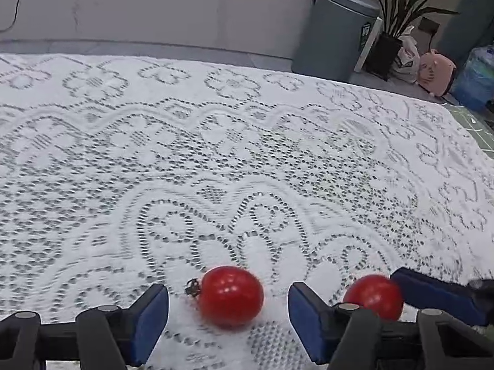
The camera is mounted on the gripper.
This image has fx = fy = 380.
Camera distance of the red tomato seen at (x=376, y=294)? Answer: 165 mm
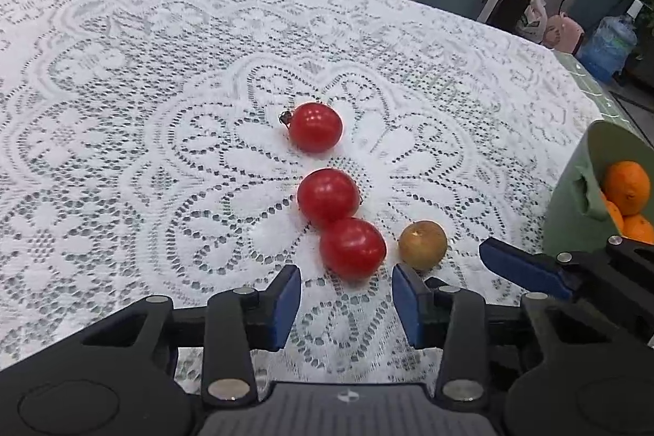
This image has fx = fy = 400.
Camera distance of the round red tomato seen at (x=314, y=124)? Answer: 234 mm
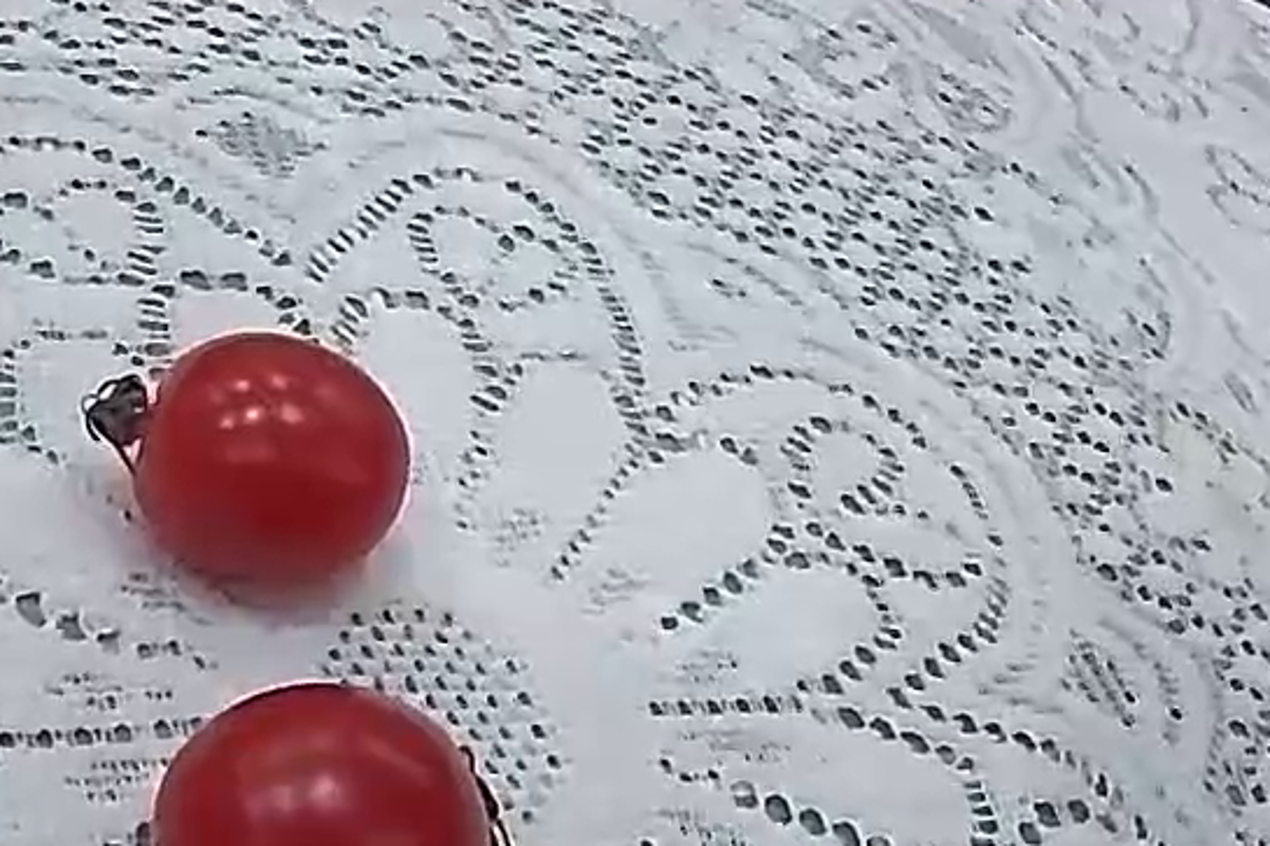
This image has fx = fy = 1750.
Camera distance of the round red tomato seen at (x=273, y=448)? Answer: 198 mm
